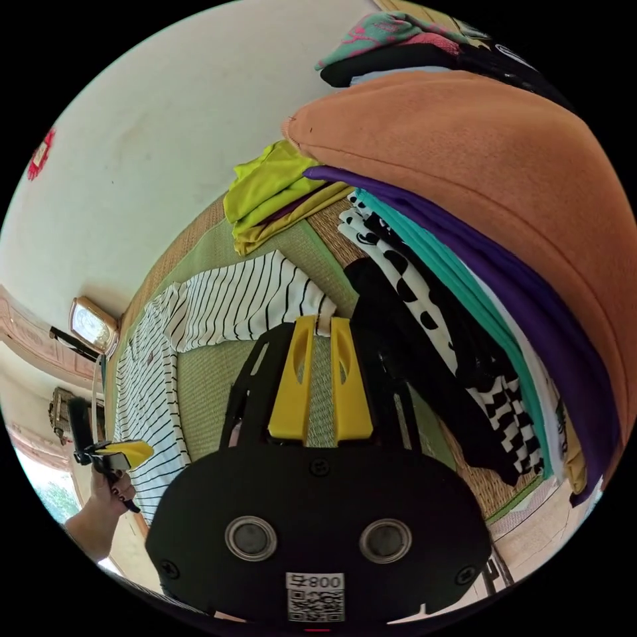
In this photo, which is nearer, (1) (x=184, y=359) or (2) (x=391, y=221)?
(2) (x=391, y=221)

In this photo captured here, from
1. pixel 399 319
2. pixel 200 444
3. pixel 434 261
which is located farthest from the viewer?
pixel 200 444

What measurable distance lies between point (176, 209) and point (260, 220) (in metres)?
0.601

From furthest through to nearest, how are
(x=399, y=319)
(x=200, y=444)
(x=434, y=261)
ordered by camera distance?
1. (x=200, y=444)
2. (x=399, y=319)
3. (x=434, y=261)

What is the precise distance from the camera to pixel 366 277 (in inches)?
7.72

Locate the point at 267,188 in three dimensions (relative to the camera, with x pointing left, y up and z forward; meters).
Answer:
(0.099, 0.251, 0.282)

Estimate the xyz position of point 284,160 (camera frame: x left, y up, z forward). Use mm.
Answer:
(80, 362, 310)

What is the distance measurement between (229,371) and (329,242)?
241 millimetres

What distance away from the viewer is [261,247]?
1.057ft

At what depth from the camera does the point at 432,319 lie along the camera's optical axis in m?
0.144

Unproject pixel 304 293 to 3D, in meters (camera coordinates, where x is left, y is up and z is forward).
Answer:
(0.020, 0.039, 0.227)

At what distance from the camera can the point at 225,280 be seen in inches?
12.67

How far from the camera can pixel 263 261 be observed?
29.0 centimetres

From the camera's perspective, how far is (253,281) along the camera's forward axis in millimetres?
285

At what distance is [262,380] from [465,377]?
0.134 metres

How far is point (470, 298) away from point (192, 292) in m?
0.485

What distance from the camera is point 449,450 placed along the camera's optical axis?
116 millimetres

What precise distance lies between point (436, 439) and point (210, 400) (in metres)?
0.301

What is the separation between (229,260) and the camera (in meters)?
0.361

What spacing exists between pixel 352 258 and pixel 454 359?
0.561 ft

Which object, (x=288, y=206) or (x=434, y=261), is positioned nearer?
(x=434, y=261)

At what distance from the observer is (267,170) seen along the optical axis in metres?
0.307

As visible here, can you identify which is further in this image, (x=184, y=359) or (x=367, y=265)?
(x=184, y=359)
